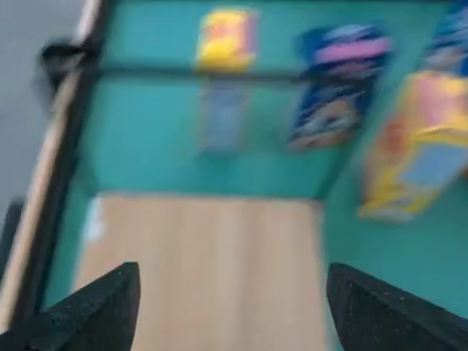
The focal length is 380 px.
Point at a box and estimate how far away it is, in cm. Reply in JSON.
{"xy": [427, 145], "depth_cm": 27.6}
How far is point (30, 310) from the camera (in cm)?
31.4
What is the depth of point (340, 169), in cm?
40.3
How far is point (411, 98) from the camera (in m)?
0.300
